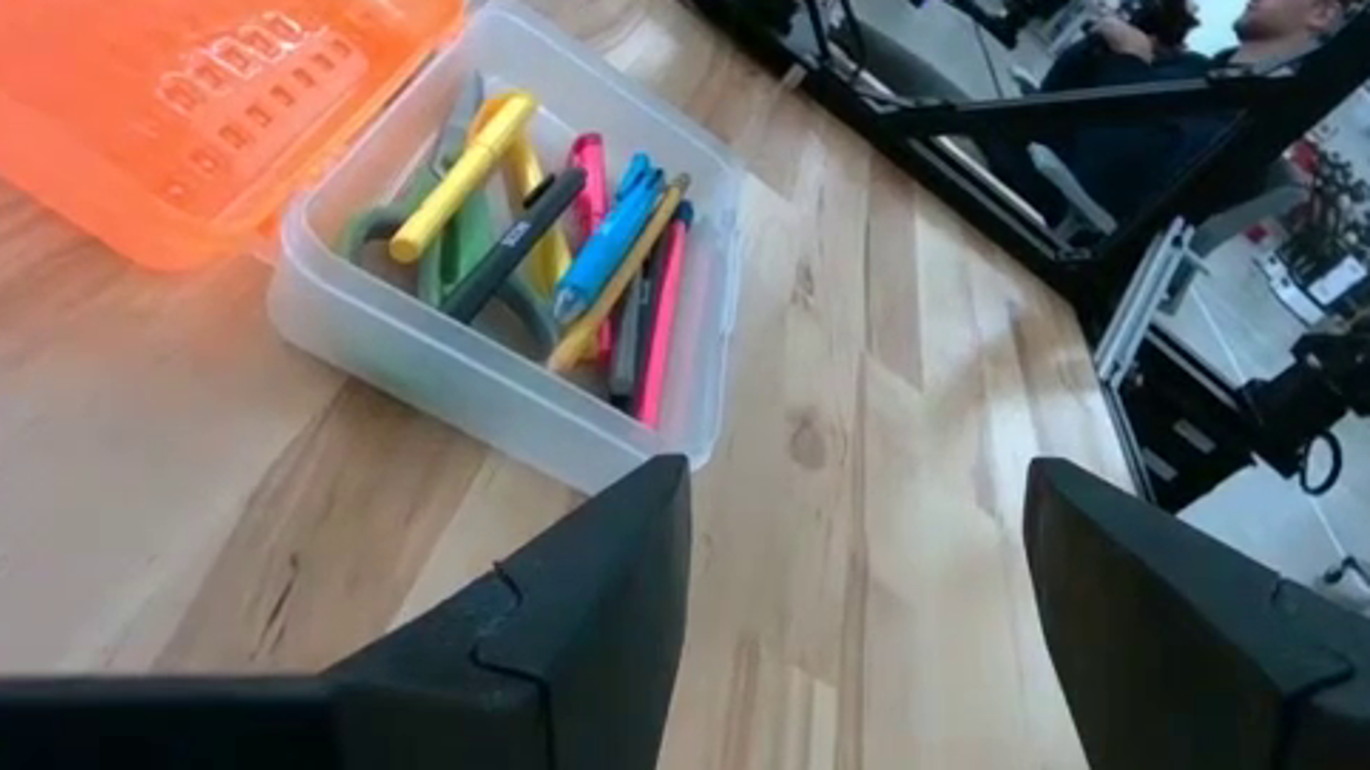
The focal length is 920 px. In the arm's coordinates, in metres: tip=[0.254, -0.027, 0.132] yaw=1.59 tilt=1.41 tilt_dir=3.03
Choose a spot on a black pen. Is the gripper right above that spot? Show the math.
Black pen: at (544, 205)
Spot straight below the gripper: below the picture
Error right in the picture ≈ -0.045 m
Error up in the picture ≈ 0.226 m
Picture right, in the arm's axes = (cos(yaw), sin(yaw)) = (cos(1.59), sin(1.59)) = (-0.019, 1.000)
Picture up, in the arm's axes = (-sin(yaw), cos(yaw)) = (-1.000, -0.019)
Move = error right × picture right + error up × picture up = -0.045 × (-0.019, 1.000) + 0.226 × (-1.000, -0.019) = (-0.225, -0.049) m
Goal = tip + move = (0.254, -0.027) + (-0.225, -0.049) = (0.029, -0.076) m
Length of the move = √((-0.225)² + (-0.049)²) = 0.230 m
Lined up (within 0.02 m)? 0.230 ≥ 0.02, so no
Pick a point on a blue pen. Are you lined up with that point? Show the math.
Blue pen: at (640, 191)
Spot straight below the gripper: below the picture
Error right in the picture ≈ -0.014 m
Error up in the picture ≈ 0.276 m
Picture right, in the arm's axes = (cos(yaw), sin(yaw)) = (cos(1.59), sin(1.59)) = (-0.019, 1.000)
Picture up, in the arm's axes = (-sin(yaw), cos(yaw)) = (-1.000, -0.019)
Move = error right × picture right + error up × picture up = -0.014 × (-0.019, 1.000) + 0.276 × (-1.000, -0.019) = (-0.276, -0.019) m
Goal = tip + move = (0.254, -0.027) + (-0.276, -0.019) = (-0.022, -0.046) m
Length of the move = √((-0.276)² + (-0.019)²) = 0.277 m
Lined up (within 0.02 m)? 0.277 ≥ 0.02, so no
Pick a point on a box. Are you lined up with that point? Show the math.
Box: at (342, 313)
Spot straight below the gripper: below the picture
Error right in the picture ≈ -0.074 m
Error up in the picture ≈ 0.118 m
Picture right, in the arm's axes = (cos(yaw), sin(yaw)) = (cos(1.59), sin(1.59)) = (-0.019, 1.000)
Picture up, in the arm's axes = (-sin(yaw), cos(yaw)) = (-1.000, -0.019)
Move = error right × picture right + error up × picture up = -0.074 × (-0.019, 1.000) + 0.118 × (-1.000, -0.019) = (-0.117, -0.076) m
Goal = tip + move = (0.254, -0.027) + (-0.117, -0.076) = (0.137, -0.103) m
Length of the move = √((-0.117)² + (-0.076)²) = 0.140 m
Lined up (within 0.02 m)? 0.140 ≥ 0.02, so no
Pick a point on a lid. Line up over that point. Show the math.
Lid: at (160, 9)
Spot straight below the gripper: below the picture
Error right in the picture ≈ -0.177 m
Error up in the picture ≈ 0.220 m
Picture right, in the arm's axes = (cos(yaw), sin(yaw)) = (cos(1.59), sin(1.59)) = (-0.019, 1.000)
Picture up, in the arm's axes = (-sin(yaw), cos(yaw)) = (-1.000, -0.019)
Move = error right × picture right + error up × picture up = -0.177 × (-0.019, 1.000) + 0.220 × (-1.000, -0.019) = (-0.217, -0.181) m
Goal = tip + move = (0.254, -0.027) + (-0.217, -0.181) = (0.037, -0.208) m
Length of the move = √((-0.217)² + (-0.181)²) = 0.283 m
Lined up already (within 0.02 m)? 0.283 ≥ 0.02, so no
